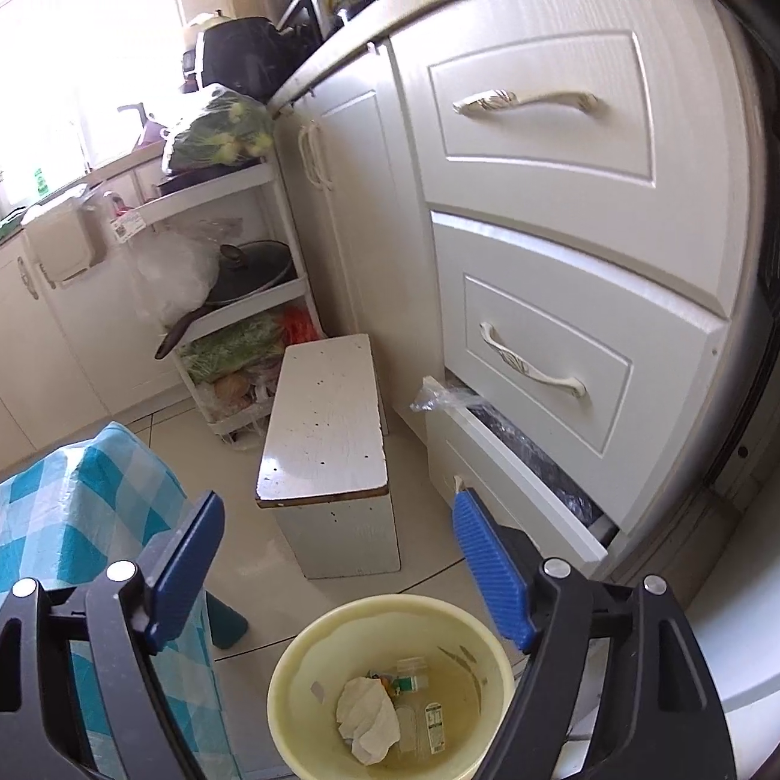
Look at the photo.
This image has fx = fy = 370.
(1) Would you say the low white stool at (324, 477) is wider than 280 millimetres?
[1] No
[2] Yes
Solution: 1
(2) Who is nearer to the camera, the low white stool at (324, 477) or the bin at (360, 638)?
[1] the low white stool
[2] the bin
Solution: 2
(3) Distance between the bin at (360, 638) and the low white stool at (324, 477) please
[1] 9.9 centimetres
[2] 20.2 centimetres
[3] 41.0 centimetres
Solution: 2
